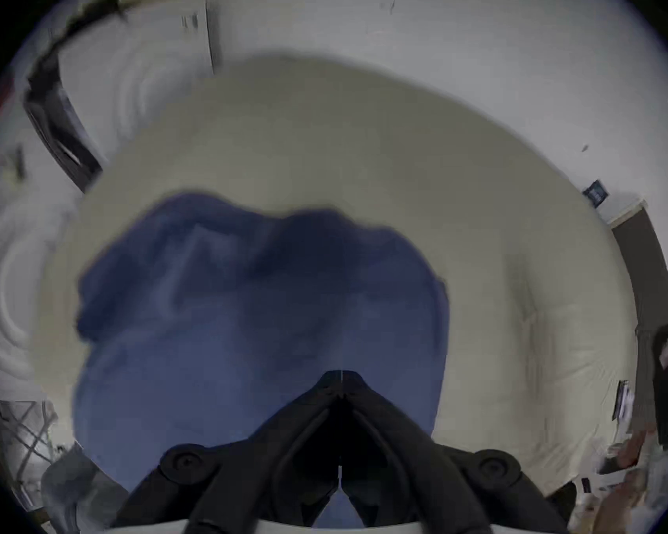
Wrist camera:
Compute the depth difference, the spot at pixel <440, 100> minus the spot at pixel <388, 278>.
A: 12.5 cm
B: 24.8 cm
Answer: B
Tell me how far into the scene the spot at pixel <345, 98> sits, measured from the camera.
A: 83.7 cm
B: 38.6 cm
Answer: B
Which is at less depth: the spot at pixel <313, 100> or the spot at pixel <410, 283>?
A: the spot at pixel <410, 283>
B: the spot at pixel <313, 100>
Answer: A
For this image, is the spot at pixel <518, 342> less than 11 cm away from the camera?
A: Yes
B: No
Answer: B
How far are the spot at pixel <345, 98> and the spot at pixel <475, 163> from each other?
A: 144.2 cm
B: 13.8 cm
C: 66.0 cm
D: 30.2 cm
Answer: D
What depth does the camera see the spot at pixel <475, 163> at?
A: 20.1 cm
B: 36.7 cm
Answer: B
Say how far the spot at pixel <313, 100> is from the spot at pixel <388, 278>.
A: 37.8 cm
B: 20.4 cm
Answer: A
